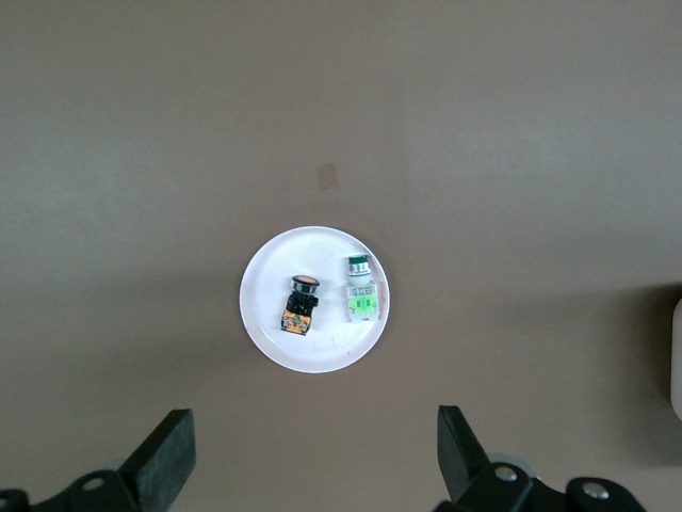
| fingertips to the green-and-white component @ (x=363, y=292) | 33.4 cm |
| jaw tips to the white plate @ (x=315, y=251) forward along the gripper's pointing direction | 35.7 cm |
| L/R of the white plate @ (x=315, y=251) w.r.t. gripper | Left |
| Aim at the white plate @ (x=315, y=251) image vertical direction | Up |
